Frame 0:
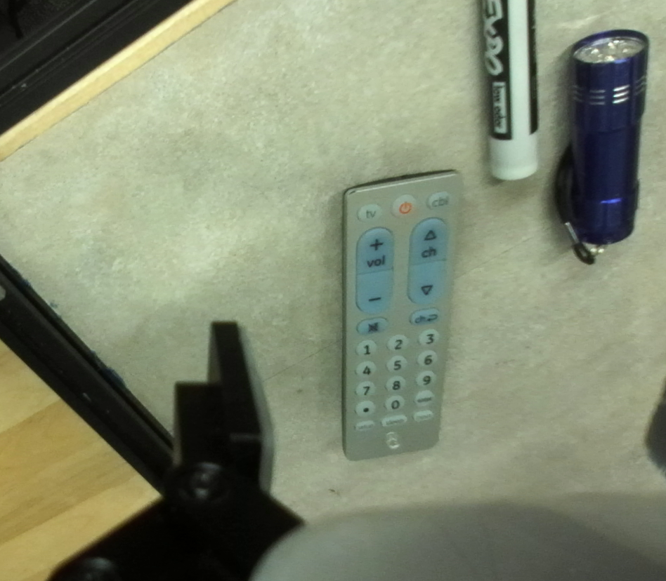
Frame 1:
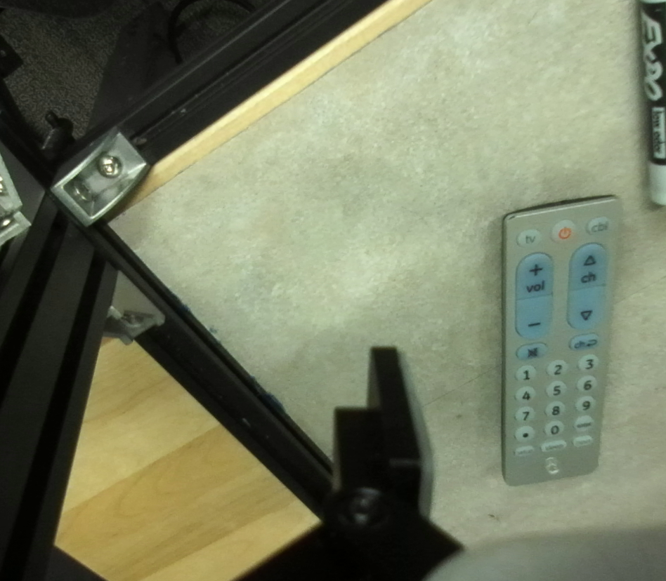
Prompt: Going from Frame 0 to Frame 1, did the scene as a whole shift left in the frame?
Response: no

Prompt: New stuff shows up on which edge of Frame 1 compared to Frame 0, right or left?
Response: left

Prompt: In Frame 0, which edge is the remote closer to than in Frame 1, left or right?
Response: left

